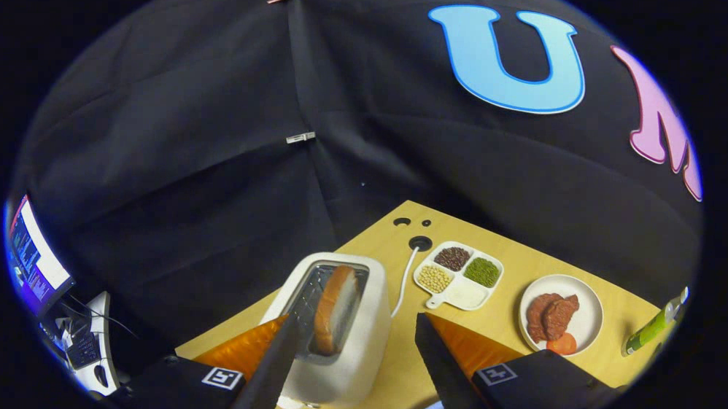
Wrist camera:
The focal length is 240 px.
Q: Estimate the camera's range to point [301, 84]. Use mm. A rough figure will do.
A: about 735 millimeters
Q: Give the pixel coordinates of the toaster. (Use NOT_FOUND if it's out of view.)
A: [342, 335]
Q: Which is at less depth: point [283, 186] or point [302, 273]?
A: point [302, 273]
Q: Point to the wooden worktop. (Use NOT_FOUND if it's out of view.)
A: [397, 385]
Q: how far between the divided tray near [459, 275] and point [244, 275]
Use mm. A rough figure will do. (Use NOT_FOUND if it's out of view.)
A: about 751 millimeters
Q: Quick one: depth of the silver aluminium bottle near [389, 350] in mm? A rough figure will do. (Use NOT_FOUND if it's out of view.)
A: NOT_FOUND
